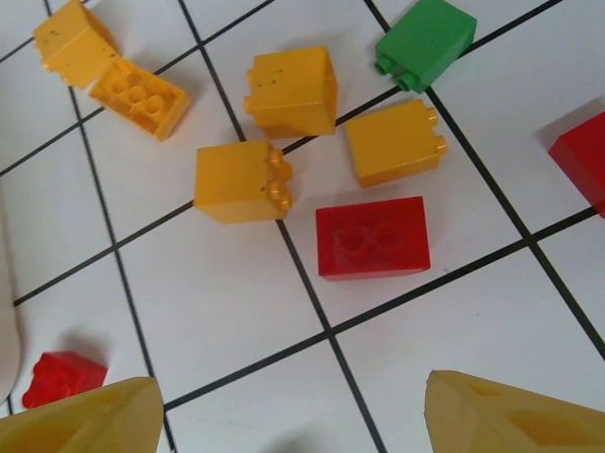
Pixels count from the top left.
To centre the green lego at (432,35) by extending the frame, which side should I extend, right or left? Answer in JSON.
Answer:
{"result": "right"}
If a vertical line is drawn on the image halfway between the green lego at (432,35) and the orange-yellow brick at (138,95), is the orange-yellow brick at (138,95) to its right or left? Answer in JSON.
Answer:
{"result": "left"}
If you push the orange-yellow brick at (138,95) sideways from its left side, as seen from the camera, does it move away from the gripper or toward the gripper? Answer in JSON.
Answer:
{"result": "toward the gripper"}
